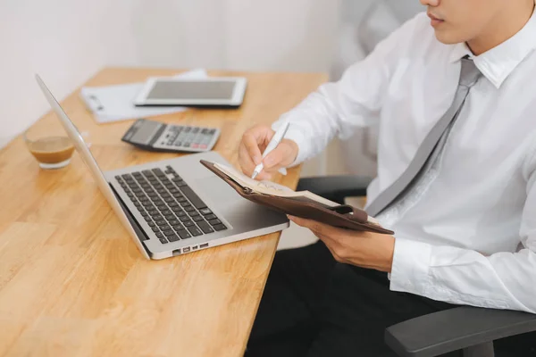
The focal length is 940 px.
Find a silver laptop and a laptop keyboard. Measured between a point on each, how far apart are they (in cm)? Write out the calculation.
Silver laptop: at (173, 201), depth ≈ 128.9 cm
Laptop keyboard: at (169, 204), depth ≈ 127.9 cm
Gap across the image ≈ 0.7 cm
Depth gap = 128.9 - 127.9 = 1.0 cm
Distance = √(gap across the image² + depth gap²) = √(0.7² + 1.0²) = 1.2 cm
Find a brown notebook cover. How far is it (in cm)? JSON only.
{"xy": [305, 208], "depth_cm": 114.8}
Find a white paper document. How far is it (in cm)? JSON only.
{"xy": [124, 101], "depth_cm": 167.0}
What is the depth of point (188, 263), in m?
1.182
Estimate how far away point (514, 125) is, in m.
1.268
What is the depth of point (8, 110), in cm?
154.1
